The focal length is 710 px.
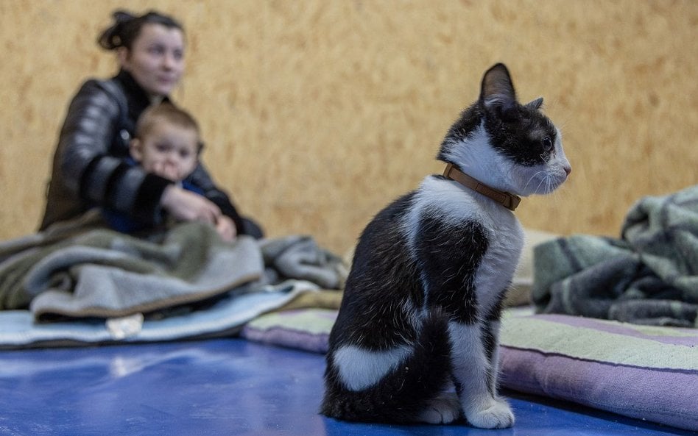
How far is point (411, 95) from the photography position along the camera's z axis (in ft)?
9.53

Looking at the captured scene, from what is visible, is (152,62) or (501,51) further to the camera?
(501,51)

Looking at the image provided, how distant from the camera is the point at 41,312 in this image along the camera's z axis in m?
1.61

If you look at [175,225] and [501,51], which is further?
[501,51]

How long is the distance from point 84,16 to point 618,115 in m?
2.19

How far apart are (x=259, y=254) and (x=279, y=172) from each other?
0.90m

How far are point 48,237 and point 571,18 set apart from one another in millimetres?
2259

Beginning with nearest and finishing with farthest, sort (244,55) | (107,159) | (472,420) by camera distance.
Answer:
(472,420)
(107,159)
(244,55)

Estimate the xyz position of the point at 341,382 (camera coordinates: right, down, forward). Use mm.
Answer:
(-10, 203, 879)

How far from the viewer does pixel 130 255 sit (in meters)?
1.82

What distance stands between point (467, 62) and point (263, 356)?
6.16 ft

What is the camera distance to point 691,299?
4.30 ft

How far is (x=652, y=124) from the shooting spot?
308cm

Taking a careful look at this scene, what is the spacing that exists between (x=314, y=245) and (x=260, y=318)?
45 cm

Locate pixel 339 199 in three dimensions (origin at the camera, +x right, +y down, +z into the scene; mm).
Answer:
(-40, -73, 2846)

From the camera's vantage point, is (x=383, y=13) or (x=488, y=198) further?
(x=383, y=13)

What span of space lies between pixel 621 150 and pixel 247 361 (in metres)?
2.23

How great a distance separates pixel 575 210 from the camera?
304 centimetres

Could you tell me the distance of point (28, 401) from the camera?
106cm

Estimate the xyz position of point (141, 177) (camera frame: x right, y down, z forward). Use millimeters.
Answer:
(-553, -108, 1906)

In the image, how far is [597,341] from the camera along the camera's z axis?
1039 millimetres

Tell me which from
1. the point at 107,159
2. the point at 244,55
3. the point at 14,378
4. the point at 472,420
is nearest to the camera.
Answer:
the point at 472,420

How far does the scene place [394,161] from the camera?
114 inches
